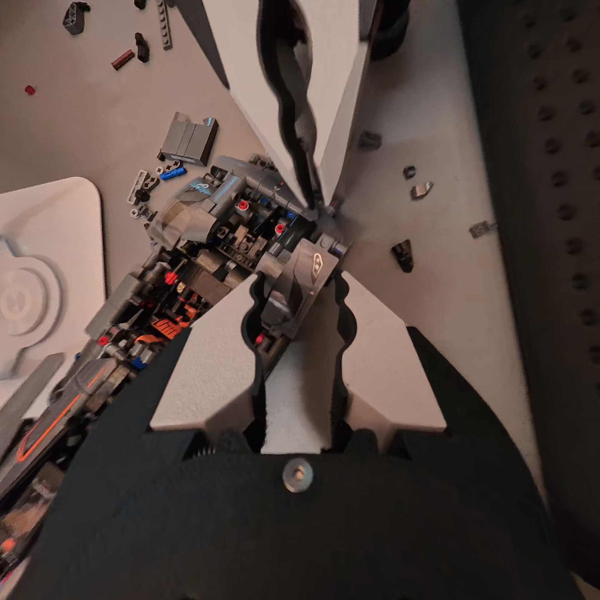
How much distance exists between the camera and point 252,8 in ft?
0.318

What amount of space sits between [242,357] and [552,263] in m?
0.196

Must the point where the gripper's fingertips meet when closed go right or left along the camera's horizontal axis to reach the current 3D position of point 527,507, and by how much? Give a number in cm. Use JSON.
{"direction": "right", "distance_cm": 4.3}

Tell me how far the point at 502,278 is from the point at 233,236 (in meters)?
0.191

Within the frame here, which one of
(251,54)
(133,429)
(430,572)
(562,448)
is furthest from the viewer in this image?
(562,448)

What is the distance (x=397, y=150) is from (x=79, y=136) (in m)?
0.300

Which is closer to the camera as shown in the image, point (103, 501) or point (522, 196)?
point (103, 501)

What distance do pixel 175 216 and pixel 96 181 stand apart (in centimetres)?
14.3

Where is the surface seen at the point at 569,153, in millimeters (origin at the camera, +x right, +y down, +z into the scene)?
(170, -92, 158)

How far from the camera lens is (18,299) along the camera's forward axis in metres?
0.233

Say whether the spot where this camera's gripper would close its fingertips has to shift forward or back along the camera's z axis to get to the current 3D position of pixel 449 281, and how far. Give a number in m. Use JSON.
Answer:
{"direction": "forward", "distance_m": 0.033}

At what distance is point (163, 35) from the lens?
0.766 feet

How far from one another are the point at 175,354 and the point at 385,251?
0.537 feet

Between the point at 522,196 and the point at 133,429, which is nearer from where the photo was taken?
the point at 133,429

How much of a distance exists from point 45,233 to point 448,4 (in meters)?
0.402

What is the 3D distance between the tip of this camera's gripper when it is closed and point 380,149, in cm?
13.0

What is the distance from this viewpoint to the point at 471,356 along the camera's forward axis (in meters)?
0.178

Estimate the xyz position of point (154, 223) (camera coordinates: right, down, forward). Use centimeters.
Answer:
(-10.0, -5.2, 17.3)

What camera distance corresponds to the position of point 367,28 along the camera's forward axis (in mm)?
90

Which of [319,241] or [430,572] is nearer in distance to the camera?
[430,572]

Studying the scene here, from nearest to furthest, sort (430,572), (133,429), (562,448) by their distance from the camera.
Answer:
1. (430,572)
2. (133,429)
3. (562,448)

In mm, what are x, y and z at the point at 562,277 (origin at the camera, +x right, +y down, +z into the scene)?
(161, -14, 155)

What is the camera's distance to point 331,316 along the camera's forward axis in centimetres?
19.7

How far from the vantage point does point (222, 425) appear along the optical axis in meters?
0.065

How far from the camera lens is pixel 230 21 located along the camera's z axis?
0.333 ft

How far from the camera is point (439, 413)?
6.4cm

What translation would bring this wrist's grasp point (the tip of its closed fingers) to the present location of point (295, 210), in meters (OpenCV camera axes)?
(-0.003, -0.042, 0.011)
